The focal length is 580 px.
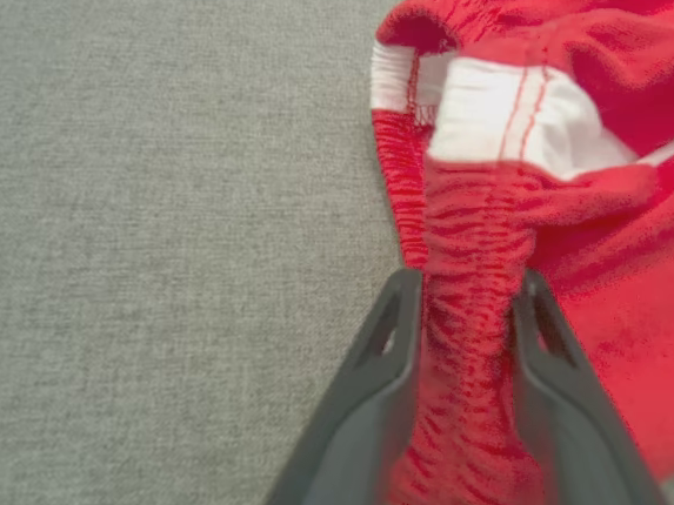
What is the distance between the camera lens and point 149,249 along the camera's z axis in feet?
0.531

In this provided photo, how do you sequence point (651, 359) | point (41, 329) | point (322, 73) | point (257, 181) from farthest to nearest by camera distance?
point (322, 73) > point (257, 181) > point (41, 329) > point (651, 359)

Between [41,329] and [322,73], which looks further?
[322,73]

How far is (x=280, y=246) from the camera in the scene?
0.164m

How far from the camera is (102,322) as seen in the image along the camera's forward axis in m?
0.149

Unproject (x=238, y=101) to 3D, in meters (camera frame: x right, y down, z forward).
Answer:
(-0.032, -0.050, 0.200)

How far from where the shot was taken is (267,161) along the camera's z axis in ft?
0.601

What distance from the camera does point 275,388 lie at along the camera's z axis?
5.49 inches

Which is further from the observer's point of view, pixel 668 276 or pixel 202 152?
pixel 202 152

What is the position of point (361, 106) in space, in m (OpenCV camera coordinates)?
(0.009, -0.051, 0.202)

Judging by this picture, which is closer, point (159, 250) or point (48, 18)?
point (159, 250)

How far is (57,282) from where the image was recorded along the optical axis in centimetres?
15.5

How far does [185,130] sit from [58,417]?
93mm

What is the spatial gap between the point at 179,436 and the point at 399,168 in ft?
0.292

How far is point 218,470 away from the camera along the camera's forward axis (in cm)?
12.9

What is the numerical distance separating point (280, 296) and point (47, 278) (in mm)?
56

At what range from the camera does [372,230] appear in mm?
168

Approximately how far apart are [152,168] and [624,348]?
13.9cm

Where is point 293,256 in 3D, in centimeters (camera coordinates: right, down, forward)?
(-1.1, 0.1, 16.1)

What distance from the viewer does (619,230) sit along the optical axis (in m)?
0.122

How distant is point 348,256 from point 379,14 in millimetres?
130

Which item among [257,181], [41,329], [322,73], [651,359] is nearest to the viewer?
[651,359]
